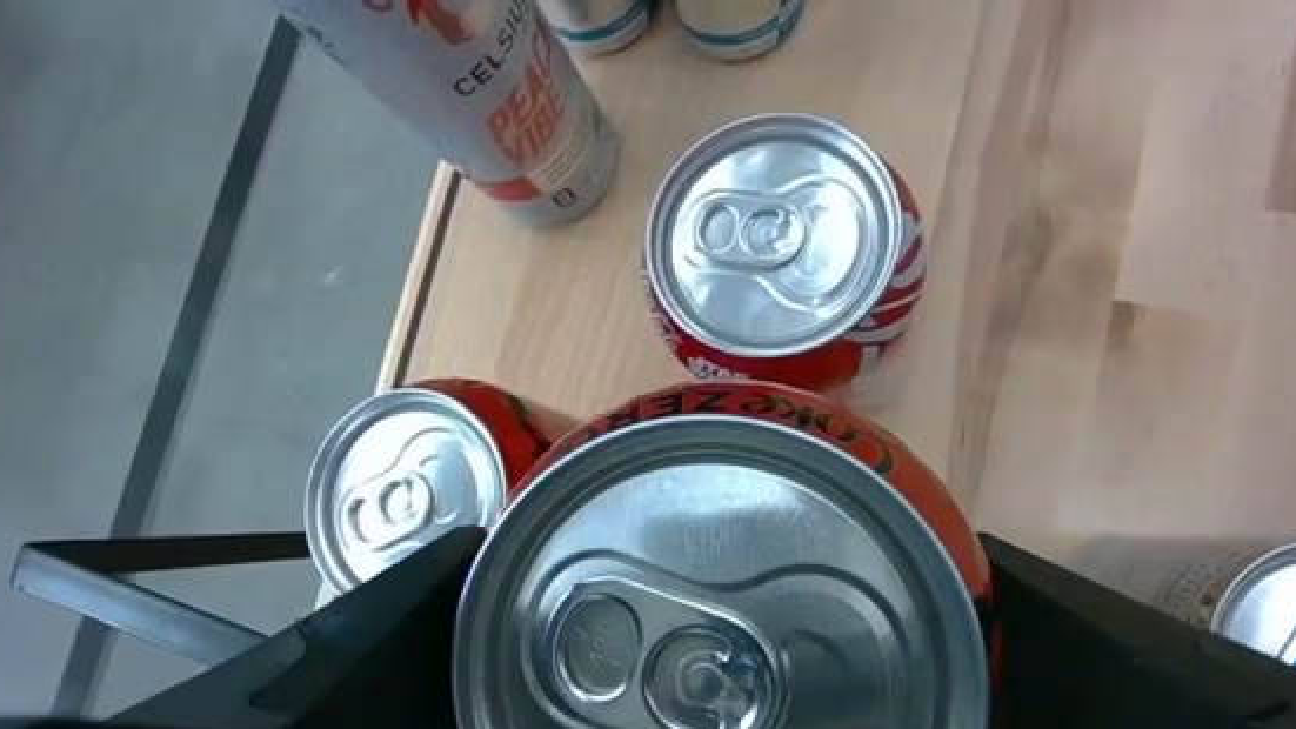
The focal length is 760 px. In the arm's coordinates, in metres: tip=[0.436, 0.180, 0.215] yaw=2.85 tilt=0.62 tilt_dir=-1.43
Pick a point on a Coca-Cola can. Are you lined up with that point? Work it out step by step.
Coca-Cola can: pixel (784, 245)
Where the gripper would land if lowered vertically: (721, 563)
Error right in the image ≈ 0.007 m
Error up in the image ≈ 0.068 m
Image right, in the arm's axes = (cos(yaw), sin(yaw)) = (cos(2.85), sin(2.85)) = (-0.958, 0.287)
Image up, in the arm's axes = (-sin(yaw), cos(yaw)) = (-0.287, -0.958)
Move = error right × image right + error up × image up = 0.007 × (-0.958, 0.287) + 0.068 × (-0.287, -0.958) = (-0.026, -0.063) m
Goal = tip + move = (0.436, 0.180) + (-0.026, -0.063) = (0.410, 0.117) m
Distance to move = √((-0.026)² + (-0.063)²) = 0.068 m
Lined up (within 0.02 m)? 0.068 ≥ 0.02, so no
